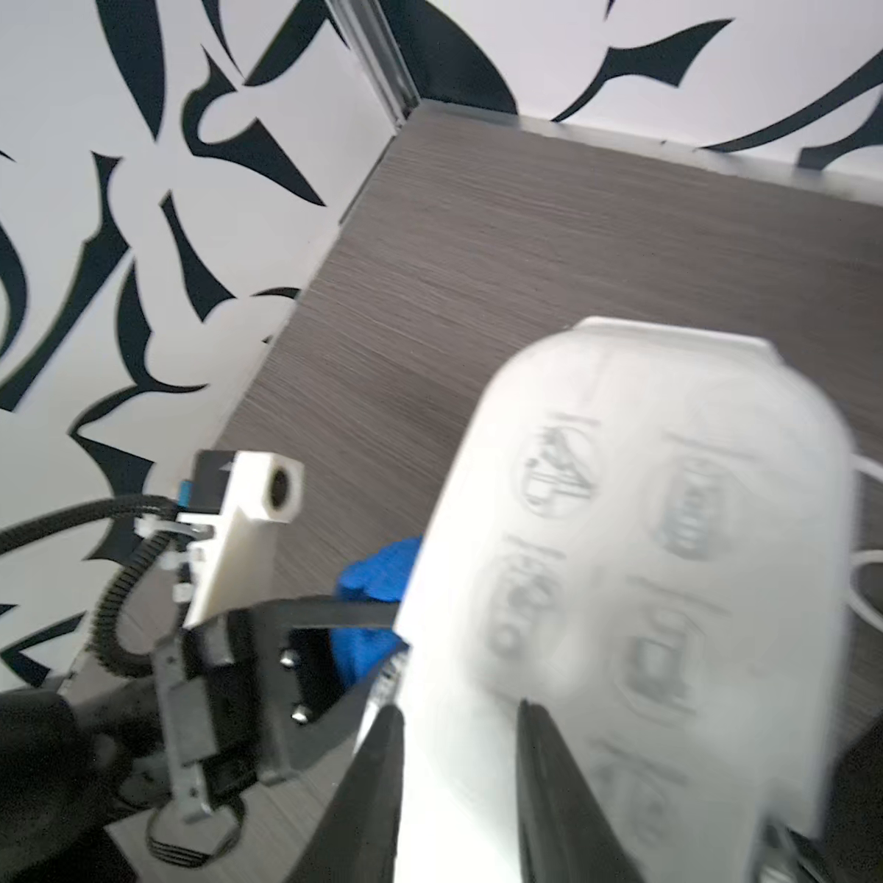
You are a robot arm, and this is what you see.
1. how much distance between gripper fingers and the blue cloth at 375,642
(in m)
approx. 0.130 meters
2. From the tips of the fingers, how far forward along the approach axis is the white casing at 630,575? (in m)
approx. 0.029 meters
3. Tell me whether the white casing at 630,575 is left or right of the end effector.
right
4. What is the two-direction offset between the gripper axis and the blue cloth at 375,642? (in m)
0.042 meters left / 0.079 meters down
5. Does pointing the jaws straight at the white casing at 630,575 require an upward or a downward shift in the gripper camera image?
up
